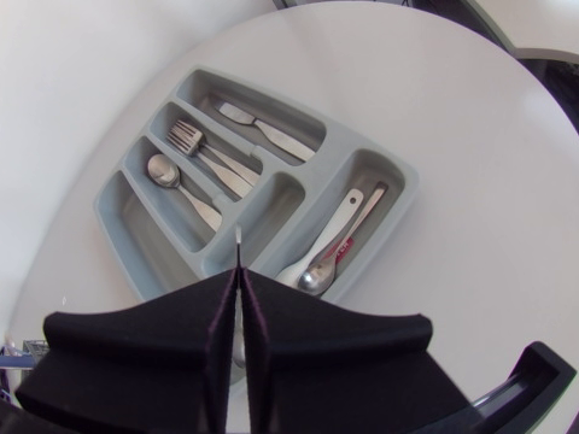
Tell me the distance from the viewpoint to the surface at 409,95. I need it in centimeters. -> That's 27.2 centimeters.
how far the surface at 287,233 from the surface at 112,104
I need it in centimeters. -> My estimate is 57.2 centimeters.
How much distance lies between the surface at 101,111 and the surface at 439,198, point to point (centimeters)? -> Estimated: 68.3 centimeters.
If I'm looking through this camera, how far away is the surface at 439,198 (centimeters)? -> The depth is 23.3 centimeters.
Depth to the surface at 101,111, please. I need it in centimeters. -> The surface at 101,111 sits about 50.4 centimeters away.
From this vantage point, how far off is the surface at 287,233 (centimeters)? -> The camera is 23.7 centimeters from the surface at 287,233.
how far away is the surface at 392,197 from the surface at 338,180
I need it in centimeters. -> Approximately 5.4 centimeters.
